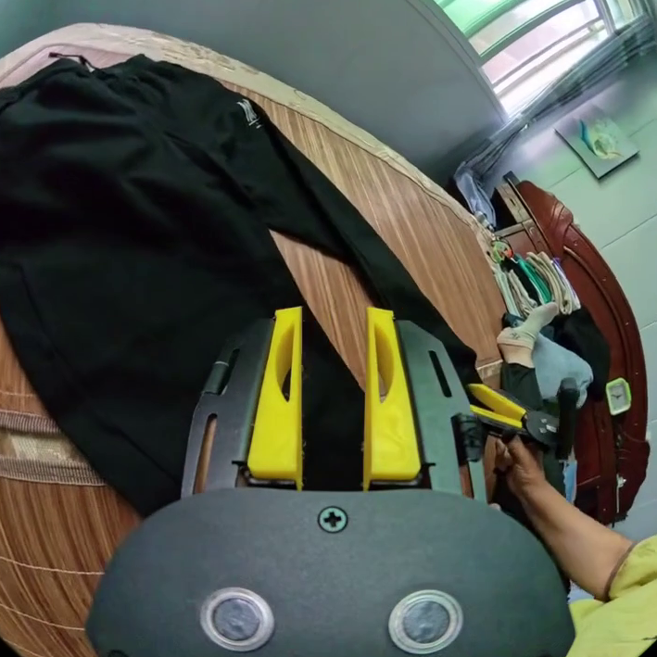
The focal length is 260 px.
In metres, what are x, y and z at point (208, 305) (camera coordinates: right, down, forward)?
(-0.110, -0.020, 0.225)

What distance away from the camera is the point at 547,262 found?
918 mm

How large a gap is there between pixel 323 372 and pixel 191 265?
0.567 feet

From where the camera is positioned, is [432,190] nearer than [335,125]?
No

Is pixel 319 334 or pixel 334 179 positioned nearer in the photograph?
pixel 319 334

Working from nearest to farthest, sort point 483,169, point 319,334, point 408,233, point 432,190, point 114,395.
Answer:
point 114,395 < point 319,334 < point 408,233 < point 432,190 < point 483,169

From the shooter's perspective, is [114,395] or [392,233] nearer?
[114,395]

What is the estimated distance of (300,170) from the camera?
14.56 inches

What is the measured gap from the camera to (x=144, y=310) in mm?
185

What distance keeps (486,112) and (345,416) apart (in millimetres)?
2136

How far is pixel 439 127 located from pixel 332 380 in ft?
6.197

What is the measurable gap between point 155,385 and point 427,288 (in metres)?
0.517

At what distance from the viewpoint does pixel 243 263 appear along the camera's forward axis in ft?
0.837

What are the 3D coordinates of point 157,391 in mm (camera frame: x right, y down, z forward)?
(-132, 50, 175)

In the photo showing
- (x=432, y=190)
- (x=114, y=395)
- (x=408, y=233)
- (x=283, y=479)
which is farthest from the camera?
(x=432, y=190)

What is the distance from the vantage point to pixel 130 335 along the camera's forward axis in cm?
17.2

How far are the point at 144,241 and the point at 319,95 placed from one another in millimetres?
1422

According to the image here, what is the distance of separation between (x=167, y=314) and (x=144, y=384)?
0.201 ft

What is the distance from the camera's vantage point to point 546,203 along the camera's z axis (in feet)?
4.126

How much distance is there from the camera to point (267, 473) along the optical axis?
6.3cm

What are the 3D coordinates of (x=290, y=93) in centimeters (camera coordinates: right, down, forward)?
(-10.9, -64.4, 53.3)

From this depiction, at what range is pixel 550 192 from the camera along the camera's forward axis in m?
1.268

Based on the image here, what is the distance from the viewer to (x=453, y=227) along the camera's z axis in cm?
89.7
